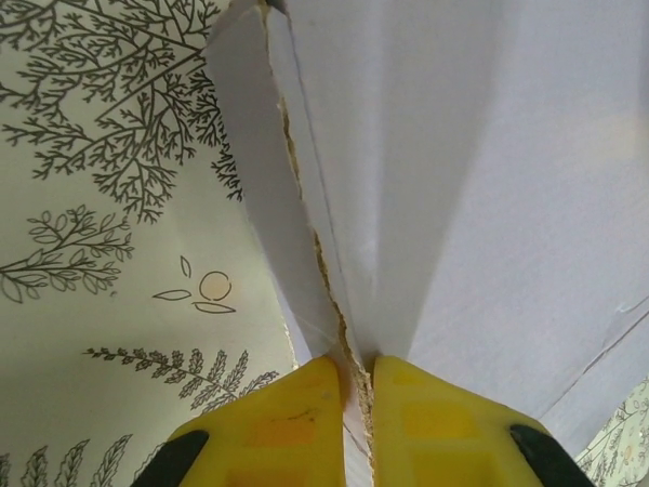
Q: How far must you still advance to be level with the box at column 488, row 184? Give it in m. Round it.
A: around 0.04 m
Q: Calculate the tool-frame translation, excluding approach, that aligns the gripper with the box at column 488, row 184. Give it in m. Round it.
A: right by 0.04 m / up by 0.03 m
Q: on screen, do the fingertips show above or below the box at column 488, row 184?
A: below
